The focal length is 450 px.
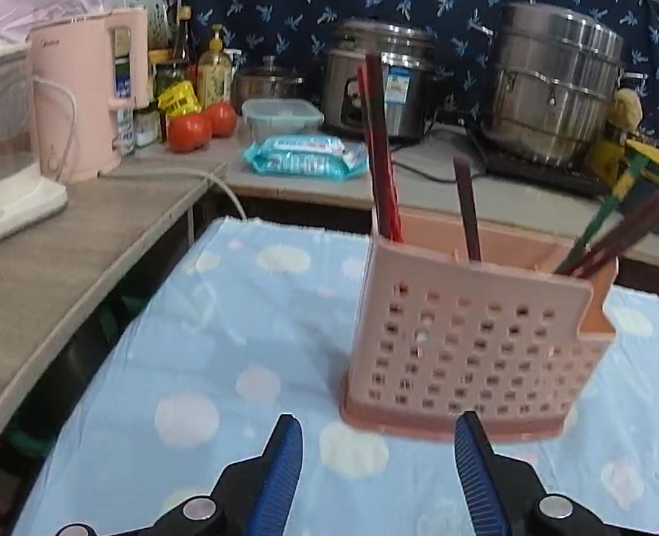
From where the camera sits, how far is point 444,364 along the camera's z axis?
10.74 inches

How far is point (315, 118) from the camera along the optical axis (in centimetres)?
80.8

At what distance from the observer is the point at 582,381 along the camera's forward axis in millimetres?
286

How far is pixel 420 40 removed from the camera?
0.831 m

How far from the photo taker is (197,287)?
0.435m

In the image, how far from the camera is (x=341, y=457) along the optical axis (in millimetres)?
283

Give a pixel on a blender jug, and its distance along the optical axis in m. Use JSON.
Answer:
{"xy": [8, 157], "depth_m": 0.474}

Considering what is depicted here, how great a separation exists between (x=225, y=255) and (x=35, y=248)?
22.2 cm

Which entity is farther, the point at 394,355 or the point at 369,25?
the point at 369,25

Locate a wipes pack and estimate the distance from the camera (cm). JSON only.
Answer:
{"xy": [304, 157], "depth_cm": 69.1}

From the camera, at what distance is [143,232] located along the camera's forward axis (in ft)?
1.468

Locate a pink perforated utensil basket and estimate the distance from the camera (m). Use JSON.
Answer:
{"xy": [470, 344], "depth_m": 0.263}

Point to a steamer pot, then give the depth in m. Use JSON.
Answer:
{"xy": [556, 84], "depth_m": 0.702}

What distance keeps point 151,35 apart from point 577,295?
3.757 feet

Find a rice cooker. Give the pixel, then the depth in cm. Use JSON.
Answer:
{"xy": [414, 113], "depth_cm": 90.5}

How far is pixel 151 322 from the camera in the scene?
0.386m

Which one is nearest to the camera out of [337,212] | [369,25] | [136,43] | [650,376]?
[650,376]

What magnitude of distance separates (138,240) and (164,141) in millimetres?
484

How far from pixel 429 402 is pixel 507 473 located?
0.708 feet

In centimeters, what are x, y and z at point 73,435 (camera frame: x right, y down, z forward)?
(-19.2, 11.7, 27.1)

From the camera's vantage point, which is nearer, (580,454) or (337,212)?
(580,454)

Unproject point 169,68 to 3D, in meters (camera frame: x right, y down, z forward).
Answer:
(-0.369, -0.455, 0.894)

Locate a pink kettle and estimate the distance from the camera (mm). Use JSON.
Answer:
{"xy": [84, 99], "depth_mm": 523}
